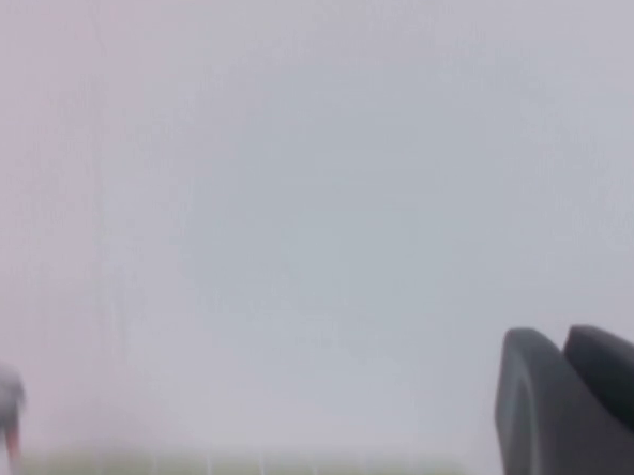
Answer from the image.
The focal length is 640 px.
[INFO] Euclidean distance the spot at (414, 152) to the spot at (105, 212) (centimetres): 26.1
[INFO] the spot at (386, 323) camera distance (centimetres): 57.1
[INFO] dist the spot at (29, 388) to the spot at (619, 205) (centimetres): 53.5
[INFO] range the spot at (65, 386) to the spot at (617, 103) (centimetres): 52.6
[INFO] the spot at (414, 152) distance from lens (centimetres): 53.9
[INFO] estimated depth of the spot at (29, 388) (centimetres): 56.0
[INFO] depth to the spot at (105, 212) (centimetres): 53.3
